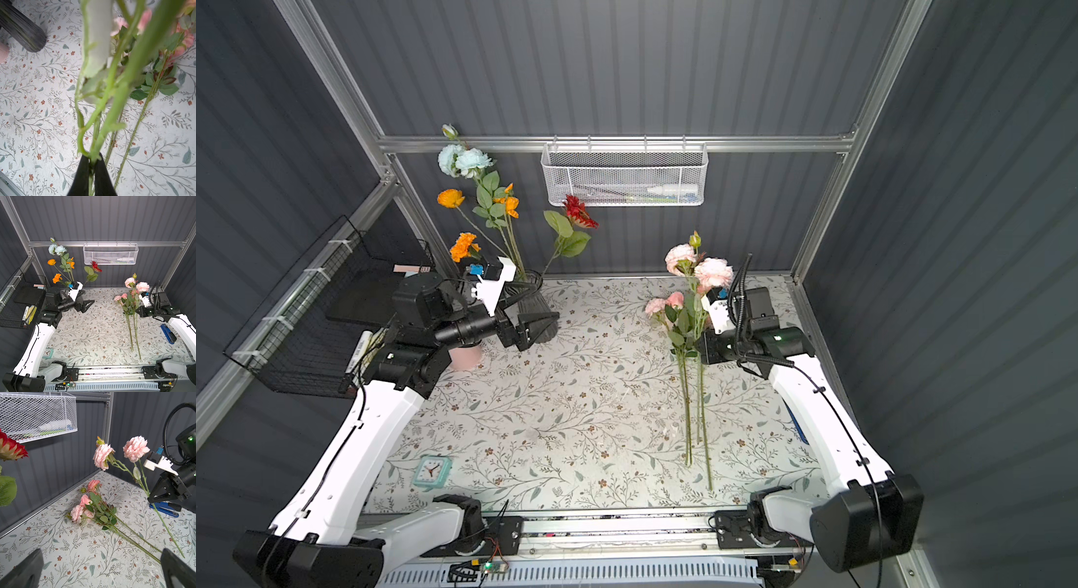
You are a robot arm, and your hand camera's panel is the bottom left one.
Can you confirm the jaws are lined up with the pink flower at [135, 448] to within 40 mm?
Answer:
No.
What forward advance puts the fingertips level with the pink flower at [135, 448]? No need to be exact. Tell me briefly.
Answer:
Approximately 288 mm.
